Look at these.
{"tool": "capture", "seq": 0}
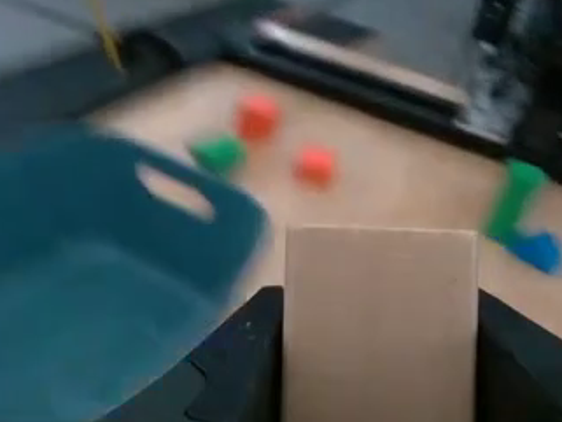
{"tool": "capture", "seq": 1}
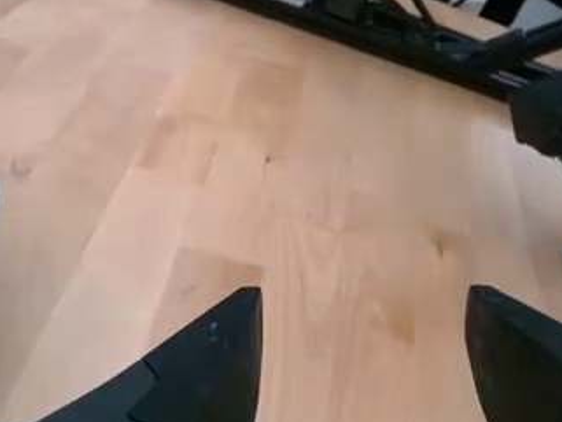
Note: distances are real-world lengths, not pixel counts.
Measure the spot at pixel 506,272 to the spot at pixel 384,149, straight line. Looks like 0.130m.
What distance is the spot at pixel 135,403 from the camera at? 0.063m or so.
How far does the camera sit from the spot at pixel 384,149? Close to 0.439m.
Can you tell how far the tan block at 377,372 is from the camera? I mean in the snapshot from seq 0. Looks like 0.084m.
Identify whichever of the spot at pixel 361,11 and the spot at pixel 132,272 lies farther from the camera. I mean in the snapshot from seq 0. The spot at pixel 361,11, by depth.
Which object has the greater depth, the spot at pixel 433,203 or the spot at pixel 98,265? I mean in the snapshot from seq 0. The spot at pixel 433,203, it's more distant.
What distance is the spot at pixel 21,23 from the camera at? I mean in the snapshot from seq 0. I'd say 3.061m.
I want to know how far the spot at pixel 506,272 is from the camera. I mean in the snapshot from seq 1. Depth: 0.382m.
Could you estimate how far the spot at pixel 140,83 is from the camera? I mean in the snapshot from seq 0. 0.566m.
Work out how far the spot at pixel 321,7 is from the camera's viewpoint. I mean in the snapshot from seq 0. The depth is 3.918m.
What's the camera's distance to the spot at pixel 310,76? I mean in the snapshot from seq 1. The spot at pixel 310,76 sits about 0.481m away.
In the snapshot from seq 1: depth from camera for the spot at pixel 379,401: I'd estimate 0.288m.
